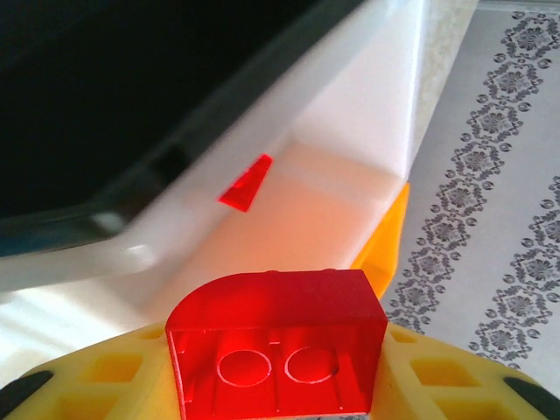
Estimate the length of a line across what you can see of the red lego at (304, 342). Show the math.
True size ~ 4.7 cm
Edges: (170, 348), (382, 339)
Size in the image = sqrt((382 - 170)**2 + (348 - 339)**2) = 212 px
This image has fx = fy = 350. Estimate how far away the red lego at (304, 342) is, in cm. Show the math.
Depth = focal length * true size / size in the image = 350 * 4.7 / 212 = 7.8 cm
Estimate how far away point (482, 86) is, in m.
0.51
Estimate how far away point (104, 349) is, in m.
0.07
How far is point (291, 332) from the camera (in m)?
0.07
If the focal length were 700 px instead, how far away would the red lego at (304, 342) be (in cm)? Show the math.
Depth = focal length * true size / size in the image = 700 * 4.7 / 212 = 15.5 cm
